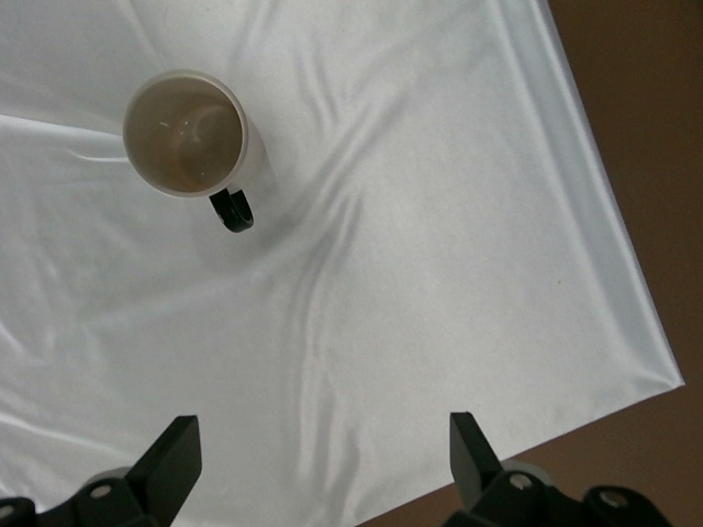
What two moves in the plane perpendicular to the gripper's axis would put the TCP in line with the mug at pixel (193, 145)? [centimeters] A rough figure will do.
14 centimeters left, 14 centimeters up
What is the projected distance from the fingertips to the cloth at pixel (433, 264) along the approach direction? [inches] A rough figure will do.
10 inches
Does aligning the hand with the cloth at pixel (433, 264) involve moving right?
Yes
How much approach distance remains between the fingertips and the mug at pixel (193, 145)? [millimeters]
252 millimeters
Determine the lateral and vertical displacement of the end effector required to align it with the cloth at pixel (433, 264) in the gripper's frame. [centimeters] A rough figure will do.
9 centimeters right, 3 centimeters up
